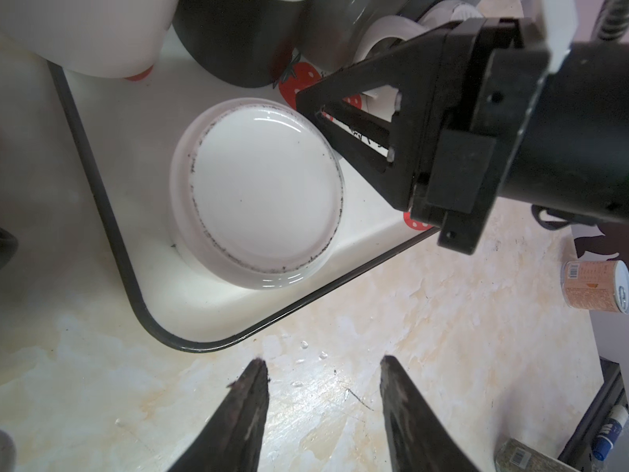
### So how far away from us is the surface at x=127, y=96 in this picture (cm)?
I'd say 16 cm.

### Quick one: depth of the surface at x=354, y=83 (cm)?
It's about 12 cm away.

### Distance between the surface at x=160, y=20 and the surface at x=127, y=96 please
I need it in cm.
5 cm or so.

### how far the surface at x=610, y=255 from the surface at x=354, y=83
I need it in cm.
Just about 67 cm.

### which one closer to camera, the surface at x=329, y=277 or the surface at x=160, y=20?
I'd say the surface at x=160, y=20.

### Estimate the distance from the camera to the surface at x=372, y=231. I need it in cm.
Its depth is about 24 cm.

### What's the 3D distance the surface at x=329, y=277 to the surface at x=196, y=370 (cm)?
My estimate is 11 cm.

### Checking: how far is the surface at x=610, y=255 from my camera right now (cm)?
49 cm from the camera.

